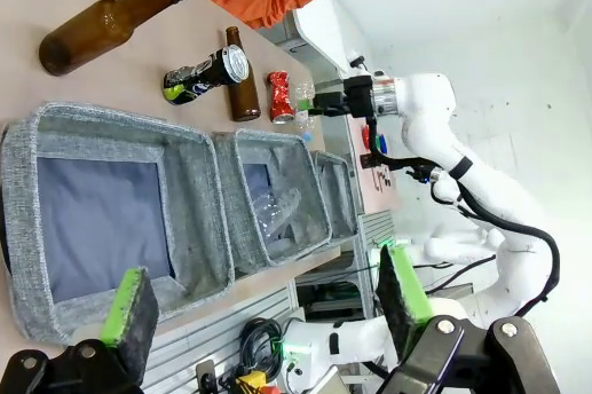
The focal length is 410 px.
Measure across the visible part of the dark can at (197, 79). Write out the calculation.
Actual span ≈ 13.8 cm
Edge pixels: (164, 95), (245, 58)
Span in the image = sqrt((245 - 164)^2 + (95 - 58)^2) = 89 px
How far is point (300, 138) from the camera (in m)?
0.842
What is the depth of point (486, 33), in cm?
309.0
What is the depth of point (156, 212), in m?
0.546
